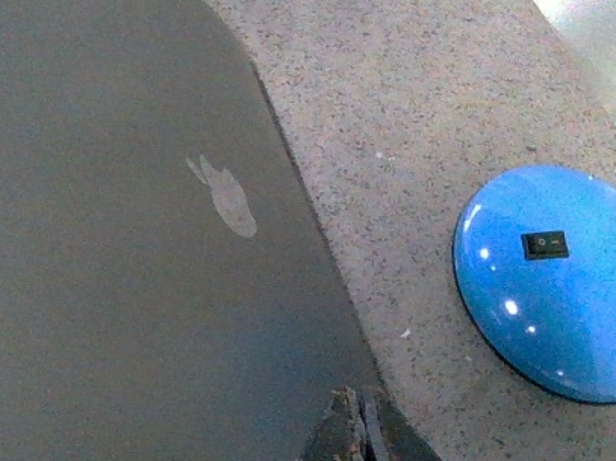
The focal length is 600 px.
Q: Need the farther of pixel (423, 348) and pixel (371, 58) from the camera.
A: Pixel (371, 58)
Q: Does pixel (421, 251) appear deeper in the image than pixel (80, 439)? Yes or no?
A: Yes
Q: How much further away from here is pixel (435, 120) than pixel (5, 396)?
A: About 27.8 centimeters
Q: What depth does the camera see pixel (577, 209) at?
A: About 33.1 centimeters
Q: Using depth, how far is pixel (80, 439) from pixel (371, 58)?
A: About 33.1 centimeters
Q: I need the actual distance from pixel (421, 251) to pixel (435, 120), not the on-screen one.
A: About 9.5 centimeters
